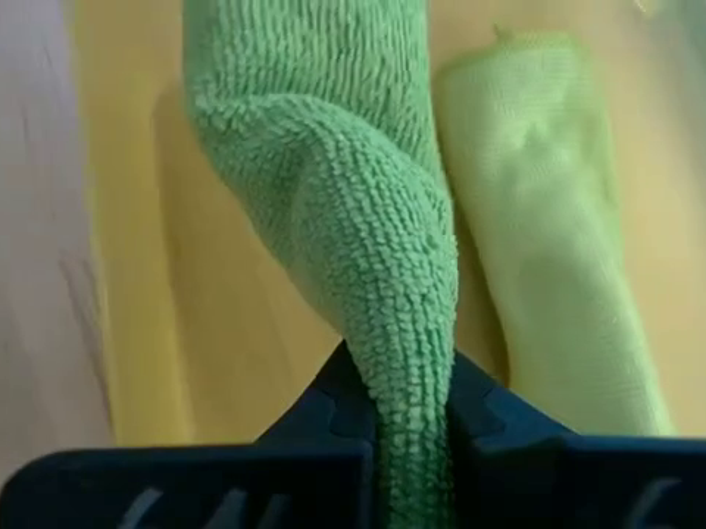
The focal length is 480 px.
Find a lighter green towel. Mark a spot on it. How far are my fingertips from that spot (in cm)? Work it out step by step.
Where the fingertips would meet: at (393, 347), depth: about 10.9 cm
Lighter green towel: at (521, 105), depth: about 16.2 cm
Ahead = object depth - fingertip depth = 16.2 - 10.9 = 5.3 cm
Right of the fingertips: about 4.9 cm
Down from the fingertips: about -7.4 cm
Straight-line distance = sqrt(ahead^2 + right^2 + down^2) = sqrt(5.3^2 + 4.9^2 + (-7.4)^2) = 10.3 cm
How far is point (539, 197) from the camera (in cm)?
15.8
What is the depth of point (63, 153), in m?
0.141
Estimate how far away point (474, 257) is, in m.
0.173
